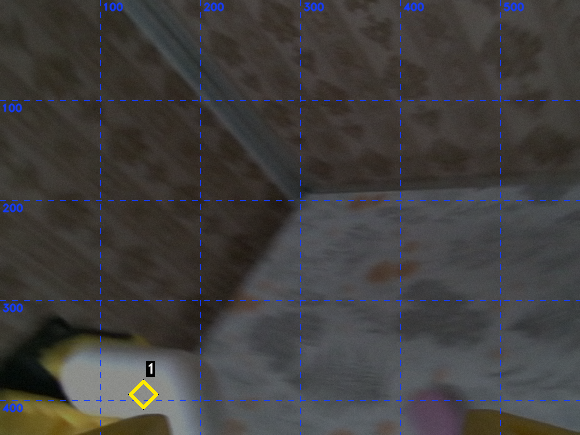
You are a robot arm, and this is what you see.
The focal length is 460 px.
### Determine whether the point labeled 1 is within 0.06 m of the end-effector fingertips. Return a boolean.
false

